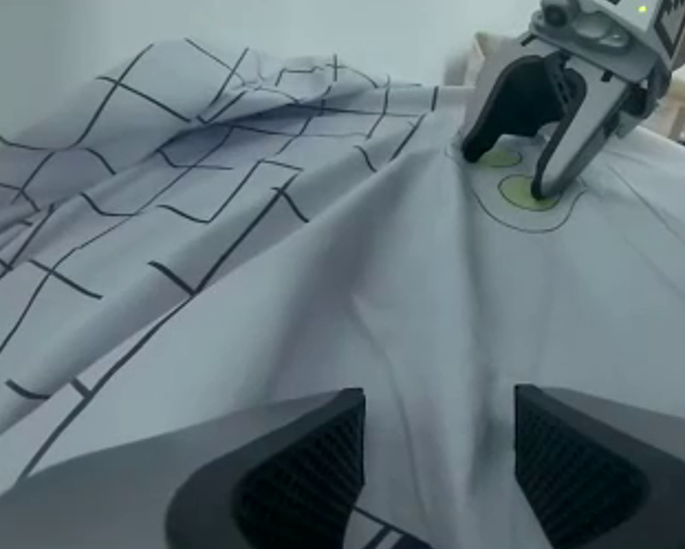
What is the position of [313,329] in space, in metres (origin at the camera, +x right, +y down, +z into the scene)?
(-0.011, 0.021, 0.134)

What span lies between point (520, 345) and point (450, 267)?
0.05 meters

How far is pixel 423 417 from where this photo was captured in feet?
0.35

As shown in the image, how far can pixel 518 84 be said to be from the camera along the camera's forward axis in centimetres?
19.9

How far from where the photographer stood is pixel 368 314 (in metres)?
0.14

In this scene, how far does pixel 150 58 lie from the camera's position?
8.50 inches

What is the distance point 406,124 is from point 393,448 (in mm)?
275

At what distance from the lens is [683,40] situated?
0.13 metres

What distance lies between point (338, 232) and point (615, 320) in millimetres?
144

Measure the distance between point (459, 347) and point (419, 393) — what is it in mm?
26

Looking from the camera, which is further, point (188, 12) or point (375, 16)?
point (375, 16)

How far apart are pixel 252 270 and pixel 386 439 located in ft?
0.28

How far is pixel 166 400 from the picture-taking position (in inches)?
4.63

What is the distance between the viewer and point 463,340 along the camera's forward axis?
0.419 feet

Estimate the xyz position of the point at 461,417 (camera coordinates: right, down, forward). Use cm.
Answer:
(3.8, 5.0, 10.5)

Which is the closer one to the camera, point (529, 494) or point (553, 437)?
point (553, 437)

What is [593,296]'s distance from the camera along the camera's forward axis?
0.14 m

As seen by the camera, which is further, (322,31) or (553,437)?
(322,31)

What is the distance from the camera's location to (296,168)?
24.4cm

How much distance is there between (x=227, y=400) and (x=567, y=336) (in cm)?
14.2

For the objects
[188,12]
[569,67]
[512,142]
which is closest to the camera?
[569,67]

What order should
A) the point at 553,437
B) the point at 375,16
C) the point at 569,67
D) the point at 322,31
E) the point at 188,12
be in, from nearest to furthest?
the point at 553,437, the point at 569,67, the point at 188,12, the point at 322,31, the point at 375,16

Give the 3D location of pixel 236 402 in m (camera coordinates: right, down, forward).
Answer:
(-0.042, 0.049, 0.130)
